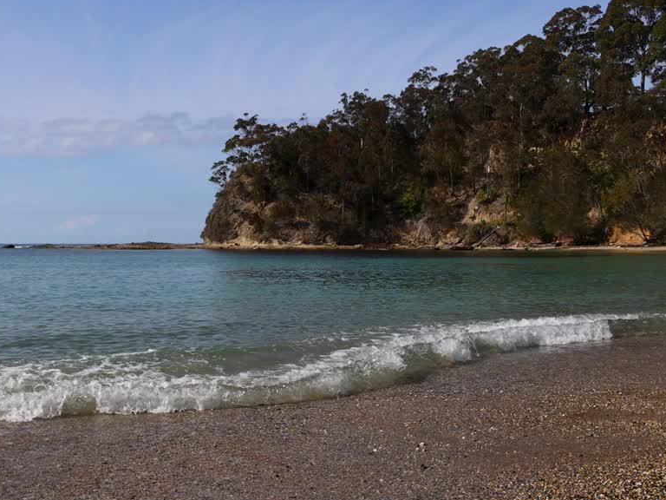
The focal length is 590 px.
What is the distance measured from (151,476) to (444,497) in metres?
2.77

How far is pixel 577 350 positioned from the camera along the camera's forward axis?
42.6 feet

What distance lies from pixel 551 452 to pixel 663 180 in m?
76.0

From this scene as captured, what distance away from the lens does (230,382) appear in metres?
9.60

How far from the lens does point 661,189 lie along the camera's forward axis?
71.1 metres

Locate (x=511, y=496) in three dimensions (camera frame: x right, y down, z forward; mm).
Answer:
(1492, 2078, 5021)

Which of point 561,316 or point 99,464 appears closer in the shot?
point 99,464

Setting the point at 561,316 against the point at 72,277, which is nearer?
the point at 561,316

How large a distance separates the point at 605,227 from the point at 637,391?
76110mm

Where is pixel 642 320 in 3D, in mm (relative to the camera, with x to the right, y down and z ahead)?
(8540, 1963, 16679)

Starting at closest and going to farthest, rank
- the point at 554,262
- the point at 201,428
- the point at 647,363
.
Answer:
the point at 201,428, the point at 647,363, the point at 554,262

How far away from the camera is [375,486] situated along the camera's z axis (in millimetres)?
5370

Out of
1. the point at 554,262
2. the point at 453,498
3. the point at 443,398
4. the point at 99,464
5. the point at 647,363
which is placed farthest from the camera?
the point at 554,262

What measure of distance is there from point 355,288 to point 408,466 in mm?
21969

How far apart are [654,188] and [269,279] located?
5674cm

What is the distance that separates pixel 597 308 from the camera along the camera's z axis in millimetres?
19814

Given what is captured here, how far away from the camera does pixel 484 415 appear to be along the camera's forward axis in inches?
305

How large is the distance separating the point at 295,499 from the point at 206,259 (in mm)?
70582

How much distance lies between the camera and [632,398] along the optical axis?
8607 mm

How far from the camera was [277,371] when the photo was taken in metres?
10.6

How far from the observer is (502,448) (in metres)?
6.39

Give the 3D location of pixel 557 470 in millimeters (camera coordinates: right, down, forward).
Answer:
(2108, 2086, 5652)

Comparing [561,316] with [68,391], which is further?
[561,316]
